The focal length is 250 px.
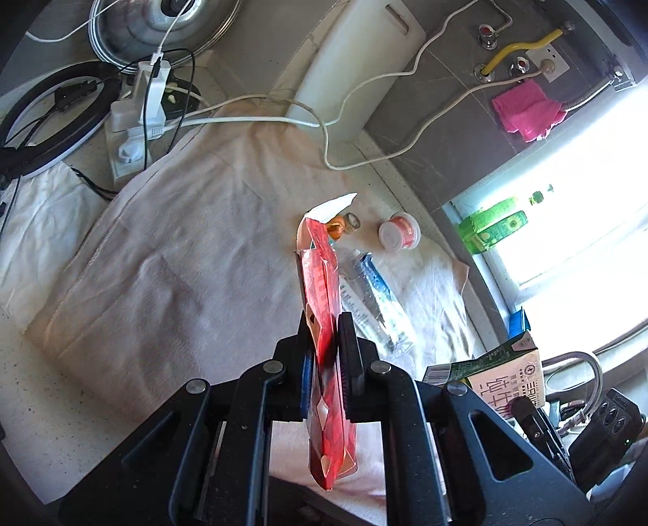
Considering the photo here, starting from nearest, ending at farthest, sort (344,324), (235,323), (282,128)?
(344,324), (235,323), (282,128)

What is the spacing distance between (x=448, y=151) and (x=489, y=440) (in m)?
0.581

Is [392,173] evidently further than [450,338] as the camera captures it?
Yes

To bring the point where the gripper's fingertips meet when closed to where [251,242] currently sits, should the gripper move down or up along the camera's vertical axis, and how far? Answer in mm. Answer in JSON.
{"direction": "up", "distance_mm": 51}

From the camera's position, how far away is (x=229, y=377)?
20.2 centimetres

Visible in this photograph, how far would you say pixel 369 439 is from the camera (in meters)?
0.238

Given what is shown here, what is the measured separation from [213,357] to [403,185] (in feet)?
1.798

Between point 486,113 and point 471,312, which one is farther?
point 471,312

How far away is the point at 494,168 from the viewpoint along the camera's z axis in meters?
0.440

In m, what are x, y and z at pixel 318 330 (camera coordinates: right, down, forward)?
(-0.003, 0.028, 0.091)

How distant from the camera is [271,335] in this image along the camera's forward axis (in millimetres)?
250

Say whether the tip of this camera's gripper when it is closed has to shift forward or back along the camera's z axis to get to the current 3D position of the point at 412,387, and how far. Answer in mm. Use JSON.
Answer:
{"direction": "back", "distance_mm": 66}

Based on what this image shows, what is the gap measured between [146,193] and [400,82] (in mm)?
563

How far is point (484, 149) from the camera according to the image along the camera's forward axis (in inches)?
17.13

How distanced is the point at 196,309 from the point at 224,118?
22.9 centimetres

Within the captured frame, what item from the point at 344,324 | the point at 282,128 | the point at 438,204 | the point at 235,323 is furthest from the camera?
the point at 438,204

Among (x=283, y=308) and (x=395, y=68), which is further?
(x=395, y=68)

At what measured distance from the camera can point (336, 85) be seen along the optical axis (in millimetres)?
362

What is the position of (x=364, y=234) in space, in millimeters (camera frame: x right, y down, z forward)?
(67, -37, 427)

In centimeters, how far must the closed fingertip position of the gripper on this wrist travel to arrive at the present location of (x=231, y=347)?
13.6

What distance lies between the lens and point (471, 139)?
1.456ft

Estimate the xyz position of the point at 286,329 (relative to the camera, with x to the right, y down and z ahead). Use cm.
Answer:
(-4.3, 8.0, 26.4)

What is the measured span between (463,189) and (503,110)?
0.220 metres

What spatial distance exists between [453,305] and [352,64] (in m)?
0.525

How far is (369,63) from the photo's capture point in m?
0.356

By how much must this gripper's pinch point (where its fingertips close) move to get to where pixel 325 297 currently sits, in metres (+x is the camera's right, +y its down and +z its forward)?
(0.000, -0.018, -0.029)

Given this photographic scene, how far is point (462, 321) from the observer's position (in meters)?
0.496
